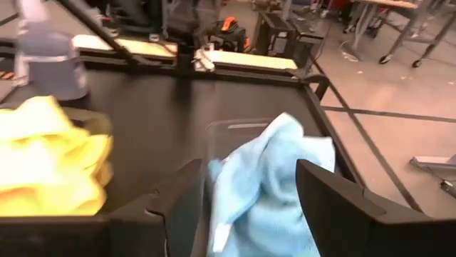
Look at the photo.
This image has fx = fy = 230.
Q1. What movement along the gripper's own three axes takes its tips to the bright yellow microfiber towel at (55,170)? Answer in a sentence.
A1. The fingertips need to go 202 millimeters left, 75 millimeters down and 123 millimeters forward.

